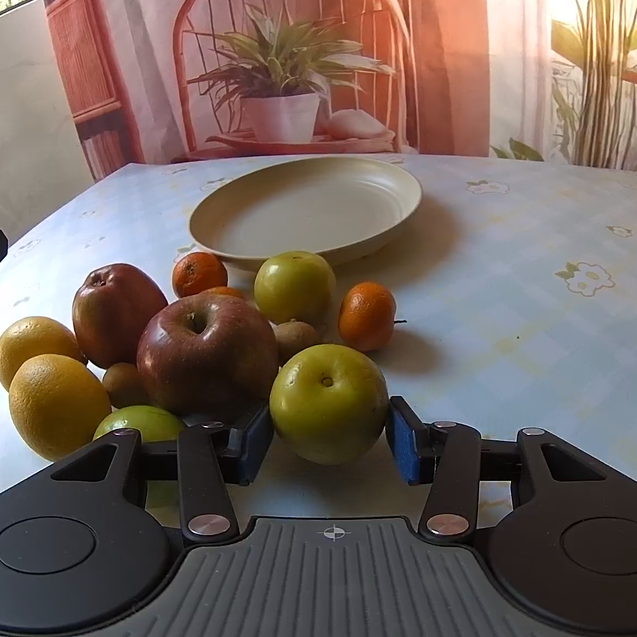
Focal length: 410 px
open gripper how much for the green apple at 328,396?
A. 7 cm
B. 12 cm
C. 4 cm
C
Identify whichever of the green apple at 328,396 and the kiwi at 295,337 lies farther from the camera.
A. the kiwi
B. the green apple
A
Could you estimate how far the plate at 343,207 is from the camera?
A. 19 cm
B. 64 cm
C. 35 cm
C
